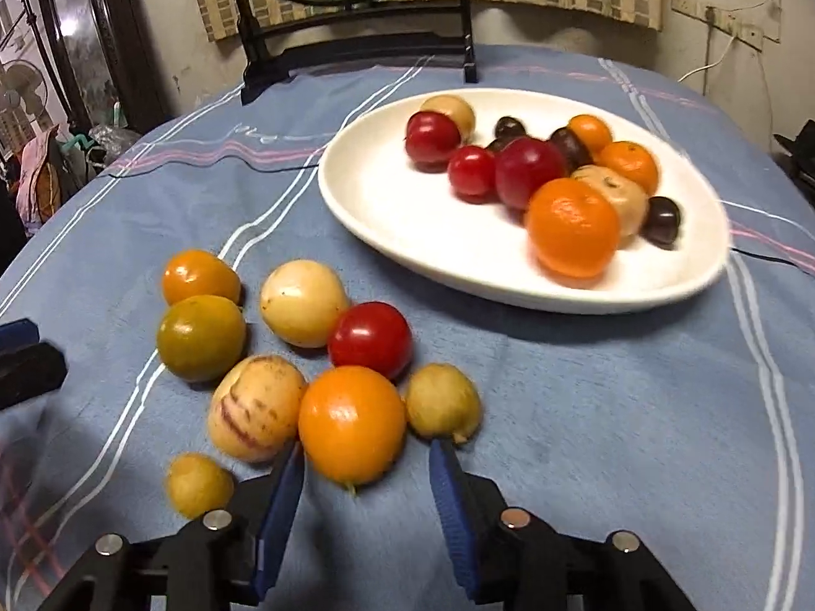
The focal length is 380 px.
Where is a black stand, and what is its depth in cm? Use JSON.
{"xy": [264, 70], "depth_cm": 48.4}
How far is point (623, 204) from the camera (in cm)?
15.2
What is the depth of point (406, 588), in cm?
10.2
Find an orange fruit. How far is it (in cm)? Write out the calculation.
Pixel: (353, 420)
Opposite edges: (319, 471), (383, 376)
Size in pixels = √((383 − 319)² + (471 − 376)²) = 115 px
True size ≈ 3.6 cm
Distance from the camera = focal length × true size ÷ size in pixels = 380 × 3.6 ÷ 115 = 11.9 cm
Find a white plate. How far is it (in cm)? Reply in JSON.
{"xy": [402, 210], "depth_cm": 21.0}
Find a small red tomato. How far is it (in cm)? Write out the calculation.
Pixel: (371, 335)
Opposite edges: (334, 328), (412, 346)
Size in pixels = √((412 − 334)² + (346 − 328)²) = 80 px
True size ≈ 3.0 cm
Distance from the camera = focal length × true size ÷ size in pixels = 380 × 3.0 ÷ 80 = 14.2 cm
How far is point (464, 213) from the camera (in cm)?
20.2
